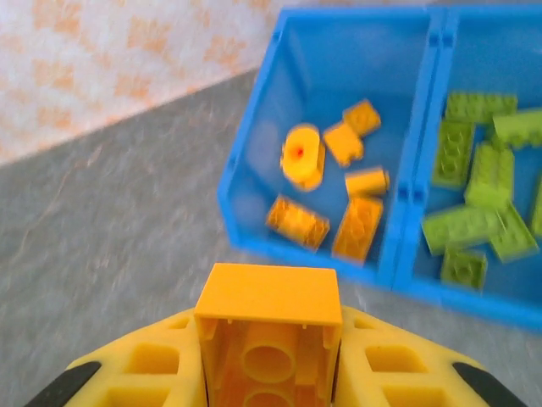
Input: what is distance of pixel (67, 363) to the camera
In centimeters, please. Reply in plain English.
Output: Pixel (67, 363) is at a depth of 40.2 centimeters.
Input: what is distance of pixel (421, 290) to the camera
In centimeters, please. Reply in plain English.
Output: Pixel (421, 290) is at a depth of 26.4 centimeters.
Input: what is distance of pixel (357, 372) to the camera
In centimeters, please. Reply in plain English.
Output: Pixel (357, 372) is at a depth of 6.0 centimeters.
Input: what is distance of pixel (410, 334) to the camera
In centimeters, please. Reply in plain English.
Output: Pixel (410, 334) is at a depth of 7.4 centimeters.
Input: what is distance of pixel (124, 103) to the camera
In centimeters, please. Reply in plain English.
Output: Pixel (124, 103) is at a depth of 49.3 centimeters.
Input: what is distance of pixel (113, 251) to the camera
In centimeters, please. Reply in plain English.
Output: Pixel (113, 251) is at a depth of 43.4 centimeters.
